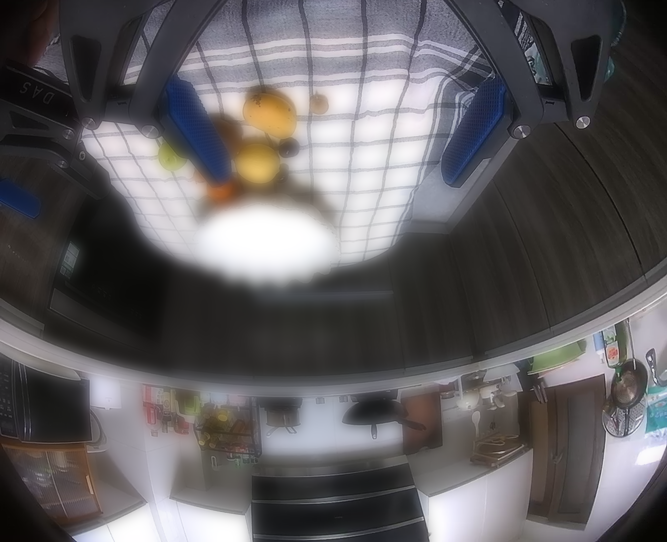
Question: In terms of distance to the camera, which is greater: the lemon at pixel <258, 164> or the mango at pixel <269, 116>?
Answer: The lemon

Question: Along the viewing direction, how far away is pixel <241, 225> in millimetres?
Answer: 487 millimetres

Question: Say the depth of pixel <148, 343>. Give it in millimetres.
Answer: 721 millimetres

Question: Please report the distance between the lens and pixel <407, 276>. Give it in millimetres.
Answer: 1145 millimetres

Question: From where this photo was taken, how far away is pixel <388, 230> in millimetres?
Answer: 544 millimetres

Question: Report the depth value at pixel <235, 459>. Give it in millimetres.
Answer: 1009 millimetres

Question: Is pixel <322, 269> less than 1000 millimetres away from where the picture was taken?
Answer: Yes

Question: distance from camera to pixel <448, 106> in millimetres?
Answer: 274 millimetres

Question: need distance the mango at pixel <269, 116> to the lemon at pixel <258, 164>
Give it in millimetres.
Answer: 72 millimetres

